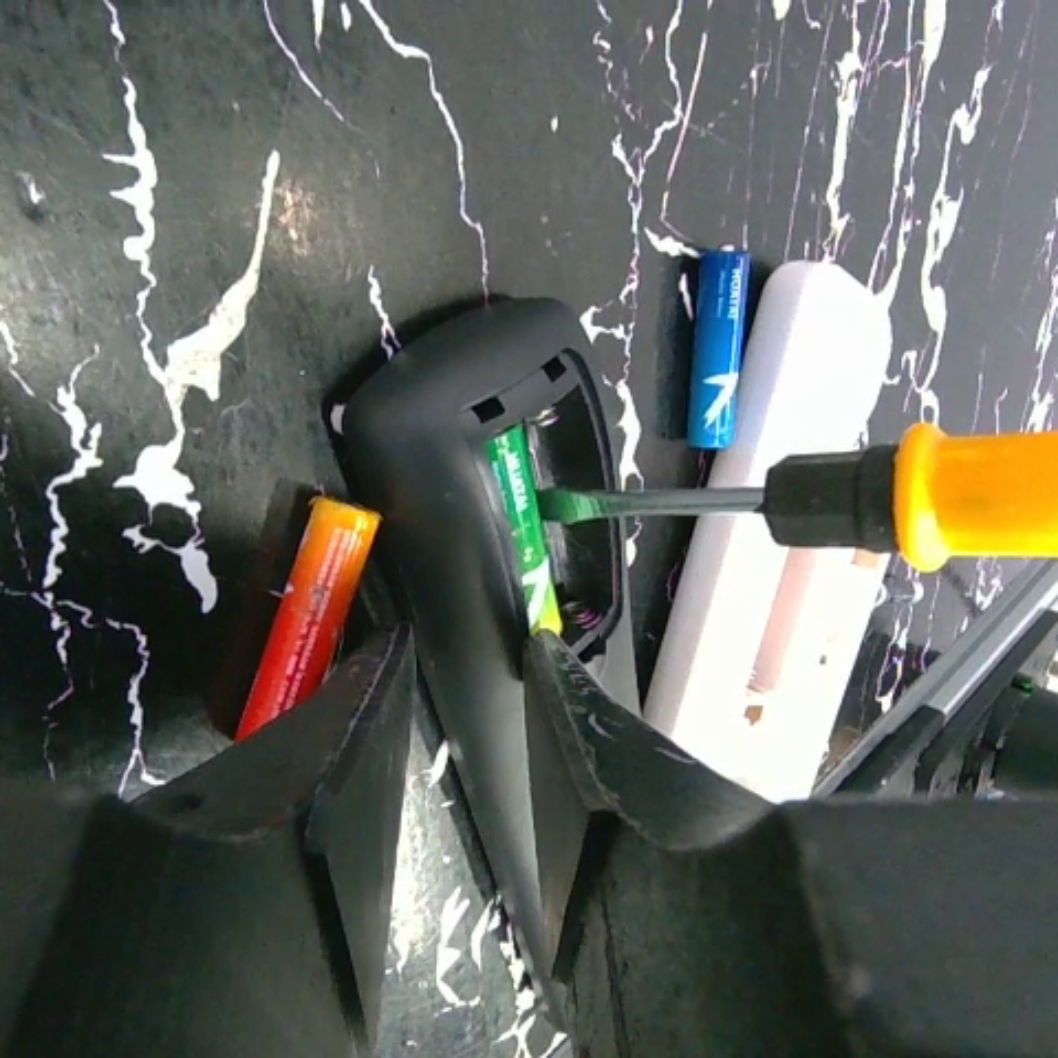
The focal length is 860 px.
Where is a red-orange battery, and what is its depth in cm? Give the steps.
Location: (311, 596)
Endpoints: (276, 616), (341, 638)
Size in the image = √((341 - 276)² + (638 - 616)²) = 69 px
Actual size ≈ 1.1 cm
Depth = focal length × actual size / size in the image = 860 × 1.1 / 69 = 13.7 cm
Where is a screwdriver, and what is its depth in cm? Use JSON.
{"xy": [1001, 497], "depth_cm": 10.2}
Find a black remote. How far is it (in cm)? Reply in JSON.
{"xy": [468, 430], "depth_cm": 12.8}
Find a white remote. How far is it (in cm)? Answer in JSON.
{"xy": [702, 640], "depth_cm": 20.4}
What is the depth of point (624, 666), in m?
0.176
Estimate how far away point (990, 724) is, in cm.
45.3
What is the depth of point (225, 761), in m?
0.086
